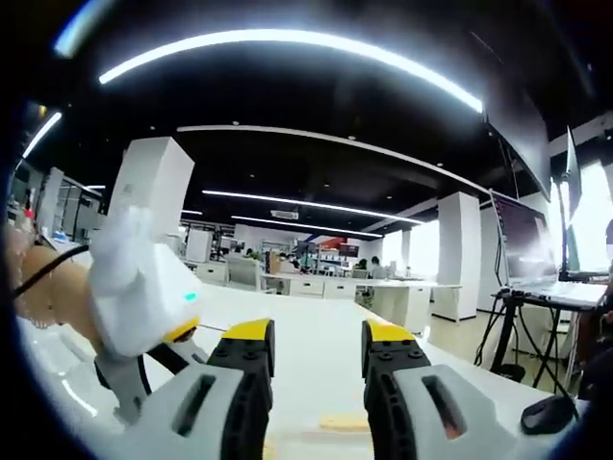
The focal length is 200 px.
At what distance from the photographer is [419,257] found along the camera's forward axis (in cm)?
475.6

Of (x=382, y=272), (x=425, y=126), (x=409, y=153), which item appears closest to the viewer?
(x=425, y=126)

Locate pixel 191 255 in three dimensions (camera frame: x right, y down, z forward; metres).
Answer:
(-1.511, 0.323, 2.331)

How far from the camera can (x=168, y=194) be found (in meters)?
2.856

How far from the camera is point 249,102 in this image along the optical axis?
2194mm

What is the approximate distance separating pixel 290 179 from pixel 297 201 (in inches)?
32.54

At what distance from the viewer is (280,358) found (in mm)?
390

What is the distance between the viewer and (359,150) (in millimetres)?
2980

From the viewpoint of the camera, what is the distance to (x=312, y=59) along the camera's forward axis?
4.999ft

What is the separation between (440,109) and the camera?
1.765m

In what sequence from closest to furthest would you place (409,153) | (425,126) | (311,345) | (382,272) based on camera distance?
(311,345), (425,126), (409,153), (382,272)

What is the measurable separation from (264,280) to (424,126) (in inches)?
113.08

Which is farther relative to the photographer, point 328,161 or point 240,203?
point 240,203

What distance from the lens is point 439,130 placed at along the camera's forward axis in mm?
2121

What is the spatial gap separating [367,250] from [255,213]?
2.946m

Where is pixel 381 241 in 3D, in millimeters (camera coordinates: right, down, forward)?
(1954, 286, 5043)

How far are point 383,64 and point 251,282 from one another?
8.924ft

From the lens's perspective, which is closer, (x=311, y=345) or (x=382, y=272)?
(x=311, y=345)

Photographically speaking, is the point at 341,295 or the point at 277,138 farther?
the point at 277,138

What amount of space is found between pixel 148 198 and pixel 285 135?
2.290m

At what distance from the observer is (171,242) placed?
7.706 feet

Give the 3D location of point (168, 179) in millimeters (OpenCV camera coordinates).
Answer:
(-2344, -859, 2794)

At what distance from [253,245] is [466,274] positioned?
187.59 inches
